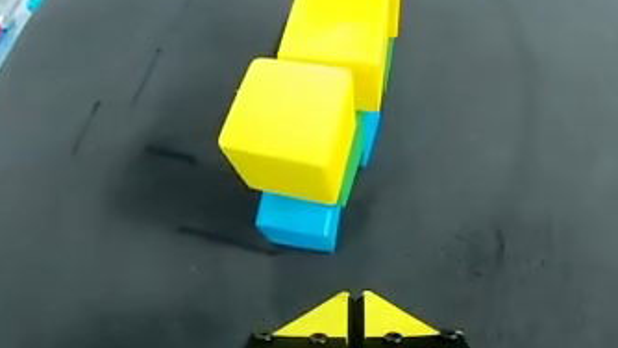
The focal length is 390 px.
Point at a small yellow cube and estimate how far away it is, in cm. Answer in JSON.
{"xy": [339, 24], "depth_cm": 11.2}
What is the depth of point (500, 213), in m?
0.174
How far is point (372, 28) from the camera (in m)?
0.111
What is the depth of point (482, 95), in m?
0.201
